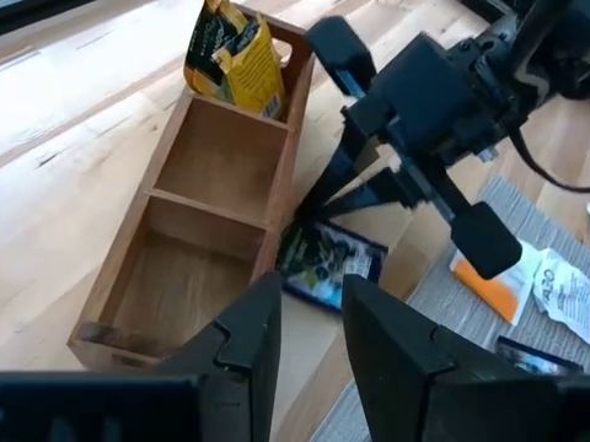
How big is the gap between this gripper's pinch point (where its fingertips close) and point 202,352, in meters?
0.05

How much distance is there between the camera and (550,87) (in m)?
0.21

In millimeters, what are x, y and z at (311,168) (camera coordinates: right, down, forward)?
(13, -41, 313)

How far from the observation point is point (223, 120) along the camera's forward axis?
0.841 ft

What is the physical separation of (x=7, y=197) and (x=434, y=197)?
258mm

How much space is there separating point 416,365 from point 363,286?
3.3 cm

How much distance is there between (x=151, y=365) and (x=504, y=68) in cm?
22.0

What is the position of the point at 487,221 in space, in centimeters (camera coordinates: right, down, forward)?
(11.6, 0.0, 24.4)

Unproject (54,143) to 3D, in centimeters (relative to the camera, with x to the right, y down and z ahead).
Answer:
(-15.8, -5.1, 25.5)

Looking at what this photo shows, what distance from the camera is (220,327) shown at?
0.234 ft

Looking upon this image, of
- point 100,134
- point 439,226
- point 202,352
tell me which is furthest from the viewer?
point 439,226

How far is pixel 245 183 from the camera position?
281 millimetres

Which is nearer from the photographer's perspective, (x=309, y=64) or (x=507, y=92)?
(x=507, y=92)

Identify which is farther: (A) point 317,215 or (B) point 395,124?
(A) point 317,215

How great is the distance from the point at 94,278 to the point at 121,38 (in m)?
0.21

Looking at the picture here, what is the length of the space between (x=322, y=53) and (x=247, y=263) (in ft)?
0.48

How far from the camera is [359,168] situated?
284 millimetres

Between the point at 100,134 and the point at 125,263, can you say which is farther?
the point at 100,134

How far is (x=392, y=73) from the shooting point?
226mm

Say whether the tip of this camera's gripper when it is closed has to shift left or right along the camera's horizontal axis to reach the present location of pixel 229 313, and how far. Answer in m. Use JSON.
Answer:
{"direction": "left", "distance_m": 0.020}

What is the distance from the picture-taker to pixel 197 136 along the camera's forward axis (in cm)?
26.6

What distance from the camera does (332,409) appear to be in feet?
0.74

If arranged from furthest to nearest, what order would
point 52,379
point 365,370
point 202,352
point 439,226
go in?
point 439,226, point 365,370, point 202,352, point 52,379

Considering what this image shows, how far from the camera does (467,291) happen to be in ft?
0.97

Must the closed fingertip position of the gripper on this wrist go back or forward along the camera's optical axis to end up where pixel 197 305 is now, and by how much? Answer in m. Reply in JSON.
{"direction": "forward", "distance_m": 0.118}

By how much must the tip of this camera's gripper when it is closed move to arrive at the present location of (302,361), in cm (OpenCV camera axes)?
(-0.2, 6.3, 12.5)

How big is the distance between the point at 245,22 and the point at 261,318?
0.24 meters
